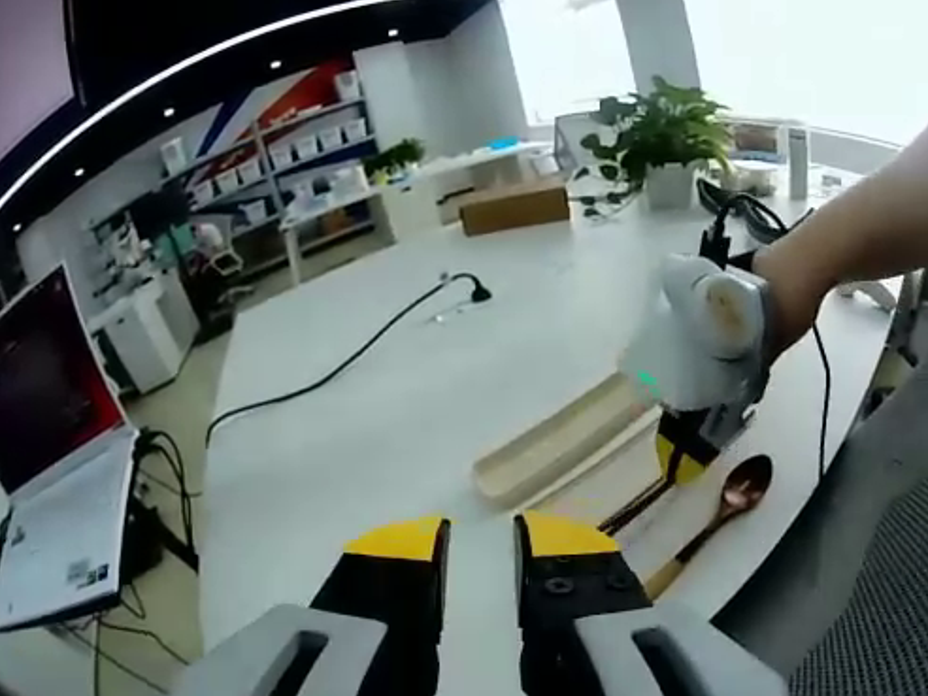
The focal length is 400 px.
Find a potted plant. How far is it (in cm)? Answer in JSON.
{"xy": [666, 129], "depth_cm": 84.9}
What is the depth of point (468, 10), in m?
4.170
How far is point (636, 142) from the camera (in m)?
0.909
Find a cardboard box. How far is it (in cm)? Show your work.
Location: (529, 204)
Edge pixels: (460, 215), (566, 197)
Apparent size = sqrt((566 - 460)^2 + (215 - 197)^2) = 108 px
Physical size: about 29.5 cm
Depth = focal length * physical size / apparent size = 400 * 29.5 / 108 = 109.3 cm
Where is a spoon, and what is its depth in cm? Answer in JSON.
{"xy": [745, 483], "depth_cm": 27.7}
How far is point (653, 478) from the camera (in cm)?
32.8
